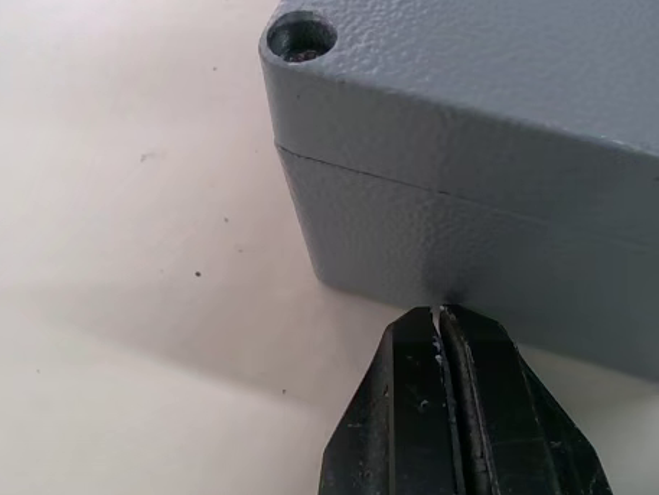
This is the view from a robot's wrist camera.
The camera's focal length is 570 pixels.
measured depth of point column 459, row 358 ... 7 cm
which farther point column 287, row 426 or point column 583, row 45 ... point column 287, row 426
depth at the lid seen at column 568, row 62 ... 6 cm
